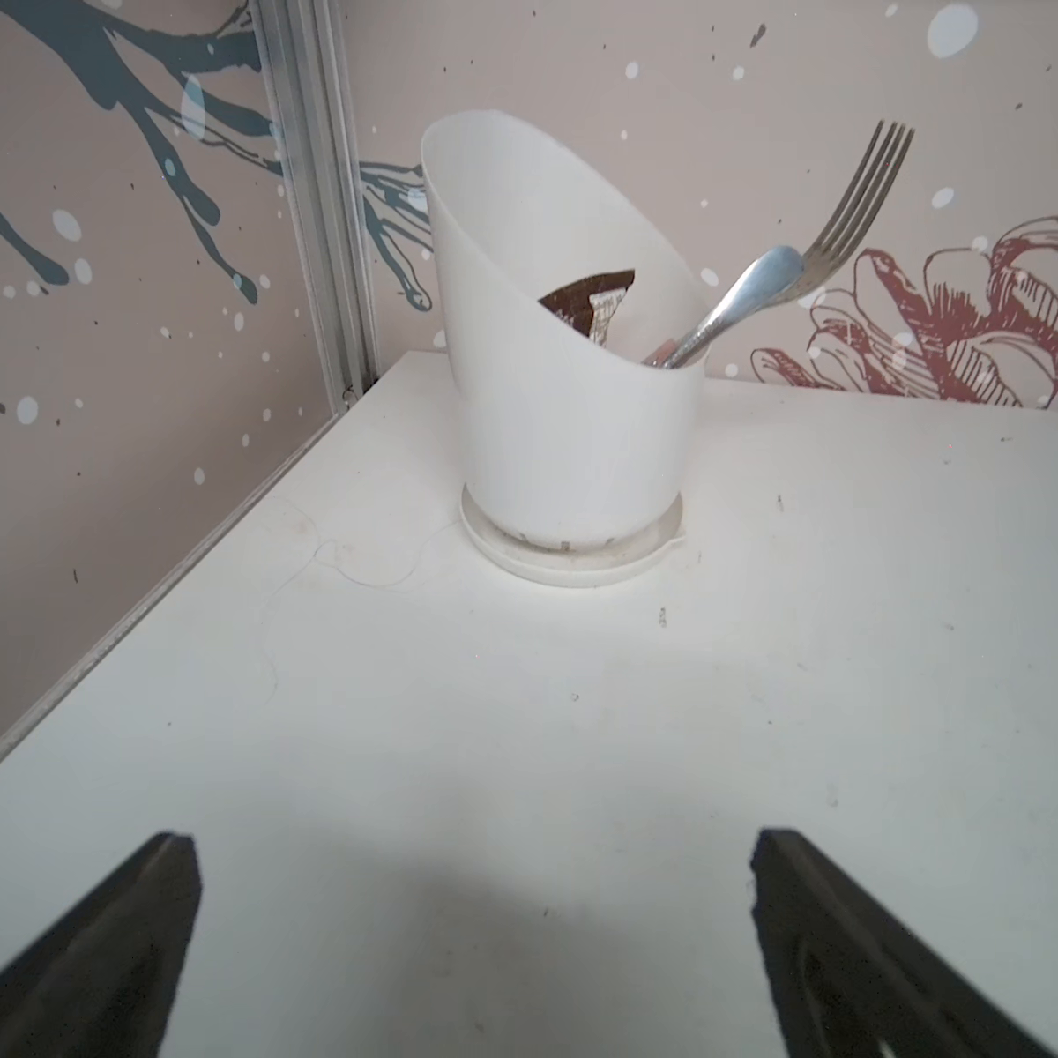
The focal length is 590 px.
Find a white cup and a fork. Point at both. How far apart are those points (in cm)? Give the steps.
White cup: pixel (577, 420), depth ≈ 23.1 cm
Fork: pixel (836, 244), depth ≈ 23.4 cm
Offset across the image ≈ 12.2 cm
Depth offset = 23.4 - 23.1 = 0.3 cm
Straight-line distance = √(offset across the image² + depth offset²) = √(12.2² + 0.3²) = 12.2 cm
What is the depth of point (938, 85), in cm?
35.0
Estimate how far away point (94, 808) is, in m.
0.217
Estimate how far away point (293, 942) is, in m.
0.180
